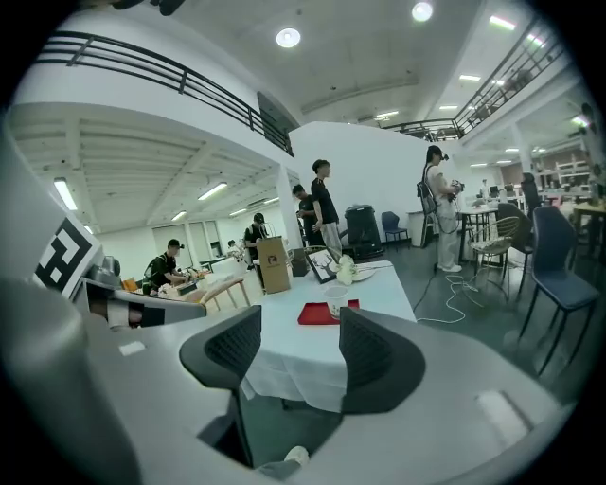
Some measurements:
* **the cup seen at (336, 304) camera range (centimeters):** 38
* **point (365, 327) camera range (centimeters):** 6
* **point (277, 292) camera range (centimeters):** 69
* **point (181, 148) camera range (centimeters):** 164
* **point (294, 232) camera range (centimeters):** 306
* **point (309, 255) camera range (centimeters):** 80
